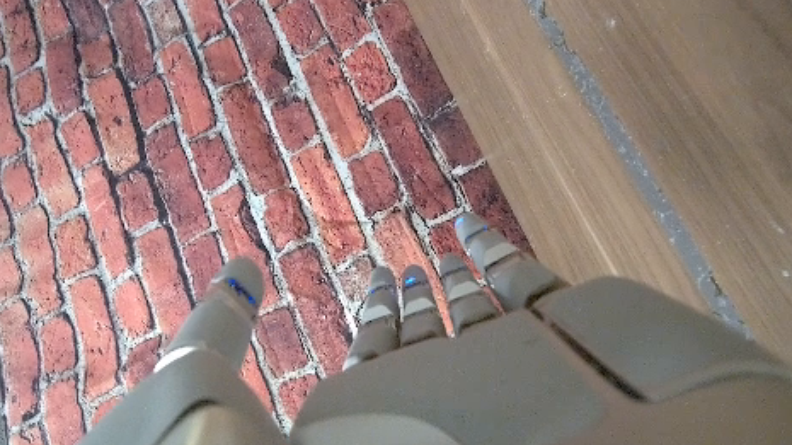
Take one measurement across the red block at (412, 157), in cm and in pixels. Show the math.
Actual size ≈ 17.8 cm
Opposite edges: (385, 102), (441, 213)
Size in pixels = √((441 - 385)² + (213 - 102)²) = 124 px
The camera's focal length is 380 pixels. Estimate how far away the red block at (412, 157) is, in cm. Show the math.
Distance = focal length × actual size / size in pixels = 380 × 17.8 / 124 = 54.5 cm
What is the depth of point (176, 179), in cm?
60.0
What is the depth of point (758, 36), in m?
0.152
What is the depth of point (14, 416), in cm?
56.9
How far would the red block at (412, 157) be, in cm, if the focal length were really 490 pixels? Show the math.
Distance = focal length × actual size / size in pixels = 490 × 17.8 / 124 = 70.3 cm
